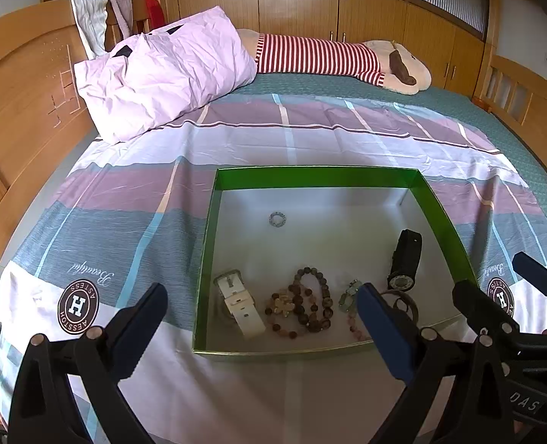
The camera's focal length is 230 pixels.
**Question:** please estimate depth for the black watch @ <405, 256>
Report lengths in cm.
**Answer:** Around 22.3 centimetres

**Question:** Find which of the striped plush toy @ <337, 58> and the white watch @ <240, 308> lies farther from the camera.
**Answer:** The striped plush toy

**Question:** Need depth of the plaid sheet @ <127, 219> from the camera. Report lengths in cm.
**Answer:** Around 30.6 centimetres

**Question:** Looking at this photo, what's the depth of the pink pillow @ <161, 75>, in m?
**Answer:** Around 0.441 metres

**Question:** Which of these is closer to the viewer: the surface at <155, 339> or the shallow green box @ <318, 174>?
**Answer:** The surface at <155, 339>

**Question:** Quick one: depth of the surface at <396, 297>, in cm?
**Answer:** Around 23.4 centimetres

